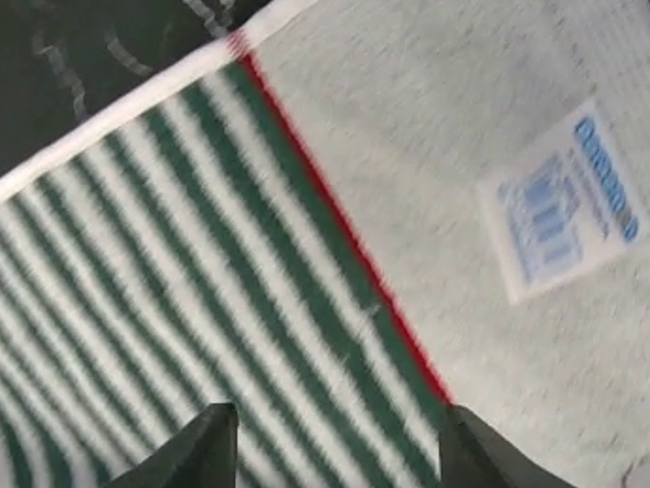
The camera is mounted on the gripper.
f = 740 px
Input: Would you say the small label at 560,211 is narrower than 2 cm? (Y/N)
Output: N
Input: Imagine someone sliding the striped strip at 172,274 over to the small label. Right or left, in the image?
Output: right
Input: In the wrist camera image, does the small label need to be moved right or left to be at the cloth at 259,236?
Output: left
